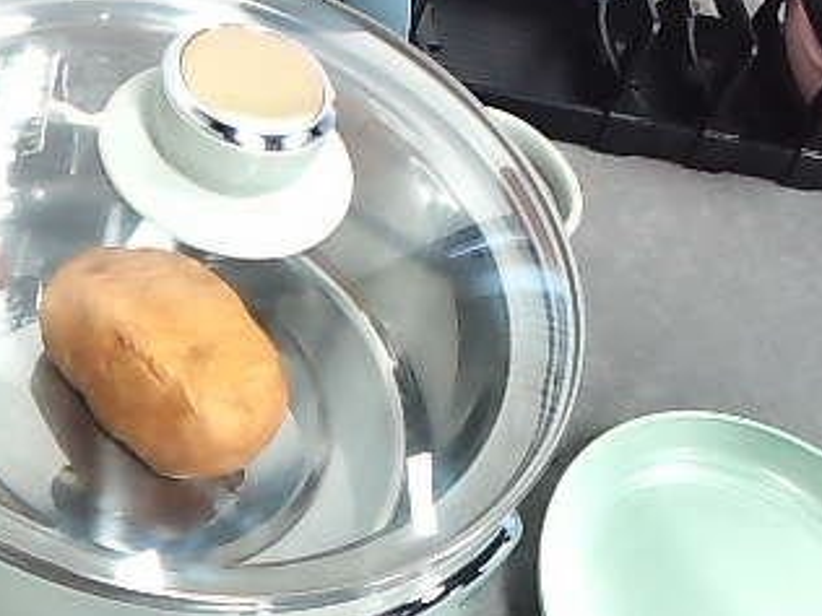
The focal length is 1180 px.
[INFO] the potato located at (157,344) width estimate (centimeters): 6.1
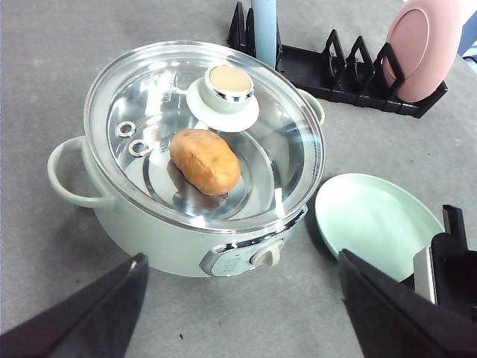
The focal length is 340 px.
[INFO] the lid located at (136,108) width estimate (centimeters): 23.9
